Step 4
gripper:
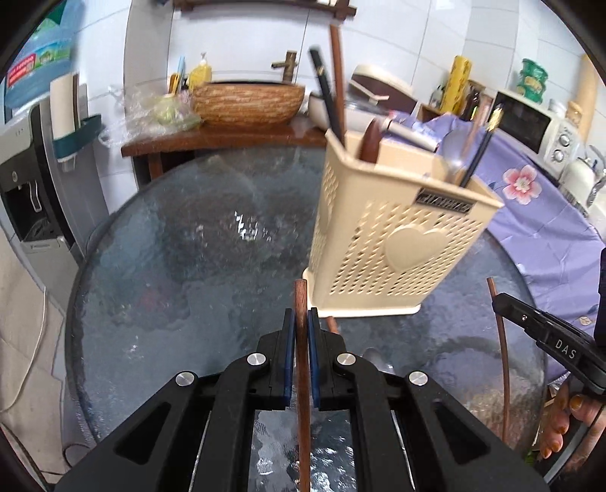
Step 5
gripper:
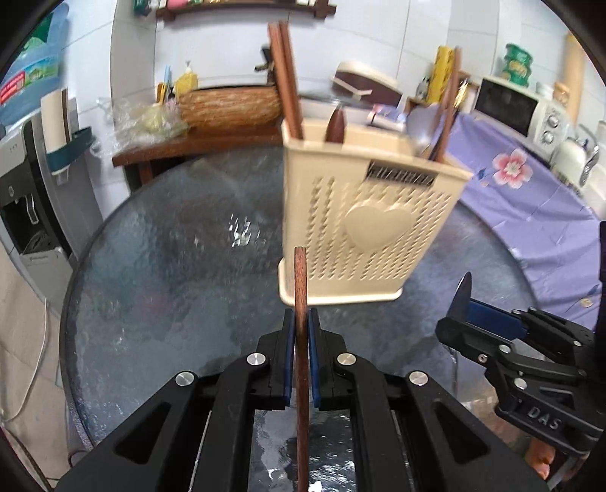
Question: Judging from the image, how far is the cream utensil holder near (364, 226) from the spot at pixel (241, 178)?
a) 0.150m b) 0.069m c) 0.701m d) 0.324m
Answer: d

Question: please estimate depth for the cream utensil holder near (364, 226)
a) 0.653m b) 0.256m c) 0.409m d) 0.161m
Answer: d

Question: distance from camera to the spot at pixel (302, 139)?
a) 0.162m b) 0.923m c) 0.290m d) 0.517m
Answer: a

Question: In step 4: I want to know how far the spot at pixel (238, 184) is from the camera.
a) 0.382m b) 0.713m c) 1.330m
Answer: a

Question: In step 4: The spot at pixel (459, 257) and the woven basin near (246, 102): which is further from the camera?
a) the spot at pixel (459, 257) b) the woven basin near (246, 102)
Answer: b

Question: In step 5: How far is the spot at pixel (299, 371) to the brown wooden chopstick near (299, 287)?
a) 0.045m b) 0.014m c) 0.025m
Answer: a

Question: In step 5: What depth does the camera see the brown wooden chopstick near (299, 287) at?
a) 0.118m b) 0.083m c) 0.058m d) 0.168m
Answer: a

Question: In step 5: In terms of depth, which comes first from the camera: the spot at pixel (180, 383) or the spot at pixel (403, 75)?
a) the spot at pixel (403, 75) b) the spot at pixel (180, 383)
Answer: b

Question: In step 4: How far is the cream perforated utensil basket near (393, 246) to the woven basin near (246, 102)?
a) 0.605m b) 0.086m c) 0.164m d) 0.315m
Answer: a

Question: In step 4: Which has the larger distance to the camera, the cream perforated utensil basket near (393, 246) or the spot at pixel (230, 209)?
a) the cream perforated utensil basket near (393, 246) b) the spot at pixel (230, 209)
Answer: b

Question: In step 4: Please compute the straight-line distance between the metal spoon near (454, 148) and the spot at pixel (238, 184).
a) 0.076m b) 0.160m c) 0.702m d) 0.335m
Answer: d

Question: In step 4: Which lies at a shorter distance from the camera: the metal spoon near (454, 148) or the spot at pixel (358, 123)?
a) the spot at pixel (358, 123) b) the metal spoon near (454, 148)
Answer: b

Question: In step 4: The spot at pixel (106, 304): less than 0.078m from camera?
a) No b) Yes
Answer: a

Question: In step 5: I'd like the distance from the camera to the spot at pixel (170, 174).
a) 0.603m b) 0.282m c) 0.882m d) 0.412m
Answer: d

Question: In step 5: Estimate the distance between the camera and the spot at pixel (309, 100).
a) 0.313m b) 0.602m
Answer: b

